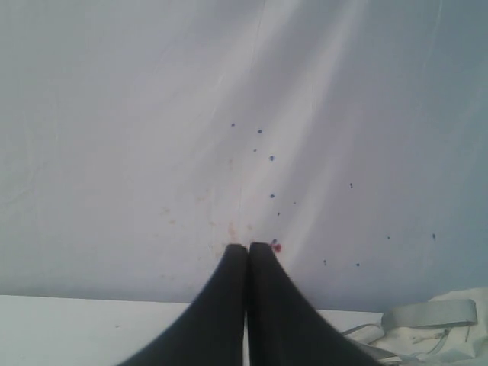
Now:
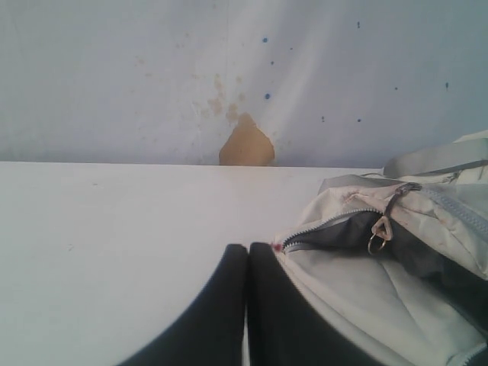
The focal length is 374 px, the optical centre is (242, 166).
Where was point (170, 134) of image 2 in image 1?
[186, 273]
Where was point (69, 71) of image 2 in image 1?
[105, 219]
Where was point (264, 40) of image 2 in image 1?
[272, 196]
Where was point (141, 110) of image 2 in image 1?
[162, 251]
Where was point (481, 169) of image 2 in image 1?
[467, 329]
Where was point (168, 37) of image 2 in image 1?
[190, 193]
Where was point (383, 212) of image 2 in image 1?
out of view
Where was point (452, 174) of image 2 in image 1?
[443, 331]
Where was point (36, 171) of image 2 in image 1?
[65, 310]
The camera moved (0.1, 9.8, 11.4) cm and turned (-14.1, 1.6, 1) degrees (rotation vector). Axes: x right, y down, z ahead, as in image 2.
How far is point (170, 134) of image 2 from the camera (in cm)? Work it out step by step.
In image 1: (186, 273)
Lens distortion: small
Without the rotation = (186, 273) rotated by (14.1, -1.6, -1) degrees = (179, 179)
Parallax in y = 179 − 134 = 45 px
Pixels from centre = 179 − 166 = 13 px
Depth = (focal length × move down − pixels from centre × move ahead) / parallax = (374 × 9.8 − 13 × 11.4) / 45 = (3665.2 − 148.2) / 45 = 3517 / 45 = 78.2 cm
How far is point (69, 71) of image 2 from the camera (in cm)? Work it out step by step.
In image 1: (105, 219)
Lens distortion: small
Without the rotation = (105, 219) rotated by (14.1, -1.6, -1) degrees = (94, 129)
Parallax in y = 129 − 71 = 58 px
Pixels from centre = 129 − 166 = -37 px
Depth = (focal length × move down − pixels from centre × move ahead) / parallax = (374 × 9.8 − (-37) × 11.4) / 58 = (3665.2 − (-421.8)) / 58 = 4087 / 58 = 70.5 cm
